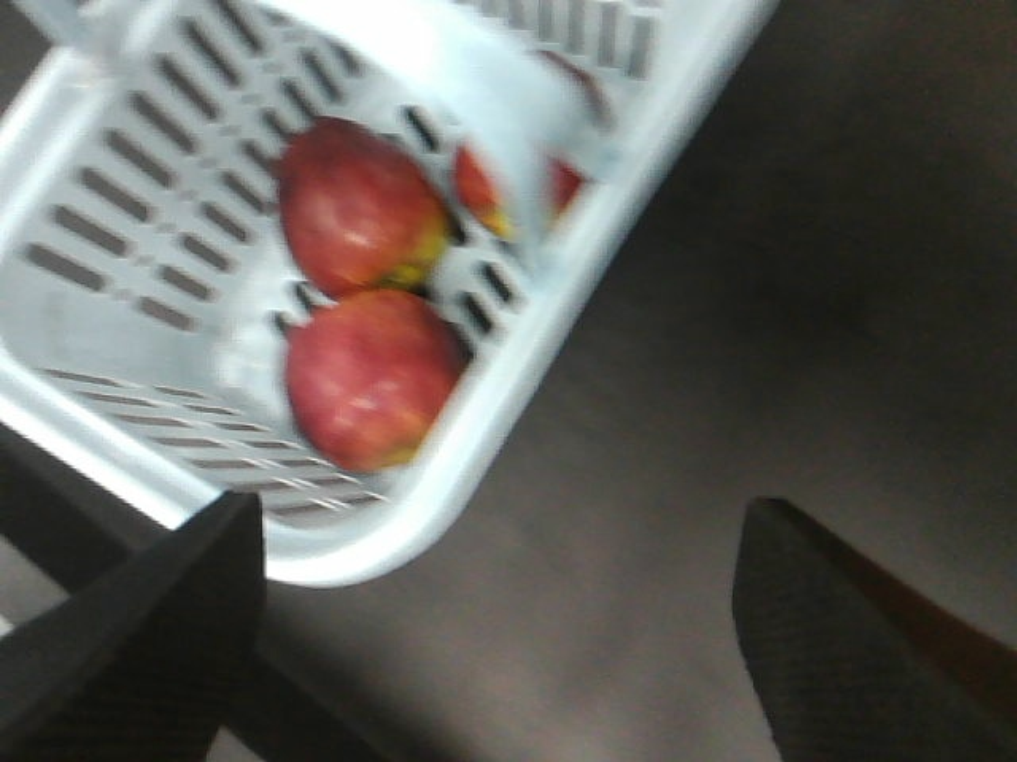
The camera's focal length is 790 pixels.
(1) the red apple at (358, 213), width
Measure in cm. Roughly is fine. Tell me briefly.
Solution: roughly 7 cm
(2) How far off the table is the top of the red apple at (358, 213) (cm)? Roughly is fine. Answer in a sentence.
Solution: It reaches 8 cm.
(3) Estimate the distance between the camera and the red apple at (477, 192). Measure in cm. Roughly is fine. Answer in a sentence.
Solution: It's roughly 34 cm from the lens.
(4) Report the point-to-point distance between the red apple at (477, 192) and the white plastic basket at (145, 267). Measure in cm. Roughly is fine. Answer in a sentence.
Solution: I get 14 cm.
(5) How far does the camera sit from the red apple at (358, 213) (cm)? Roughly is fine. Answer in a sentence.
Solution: The red apple at (358, 213) sits about 33 cm away.
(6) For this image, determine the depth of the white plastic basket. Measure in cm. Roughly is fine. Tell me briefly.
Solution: Around 32 cm.
